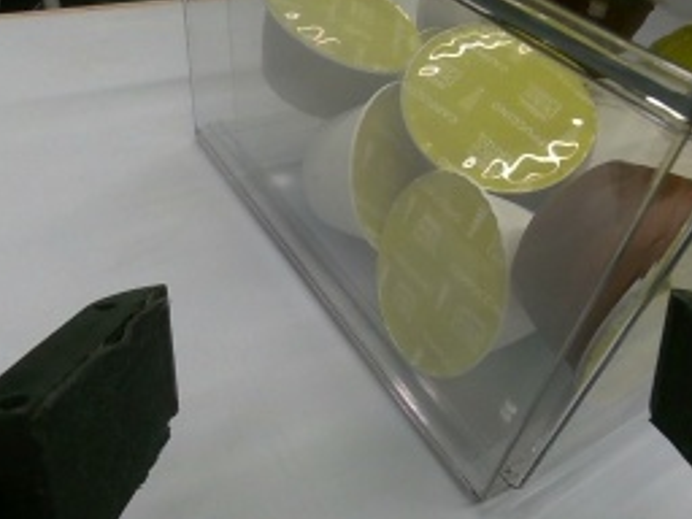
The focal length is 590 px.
Q1. Find the box and give the pixel.
A1. (325, 285)

